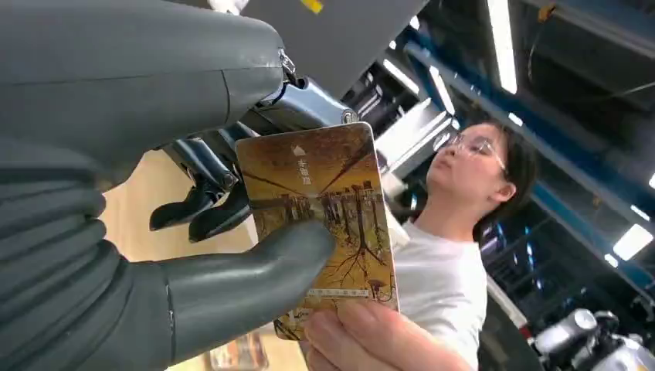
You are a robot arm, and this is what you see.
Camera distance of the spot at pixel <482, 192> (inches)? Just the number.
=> 26.9
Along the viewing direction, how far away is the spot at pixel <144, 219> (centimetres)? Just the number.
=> 47.0
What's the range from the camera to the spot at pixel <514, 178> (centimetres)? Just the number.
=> 67.2
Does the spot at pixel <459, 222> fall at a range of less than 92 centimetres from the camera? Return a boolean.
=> True
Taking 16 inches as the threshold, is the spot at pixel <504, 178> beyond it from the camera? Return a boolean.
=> True
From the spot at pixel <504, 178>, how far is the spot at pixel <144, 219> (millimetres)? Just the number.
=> 652
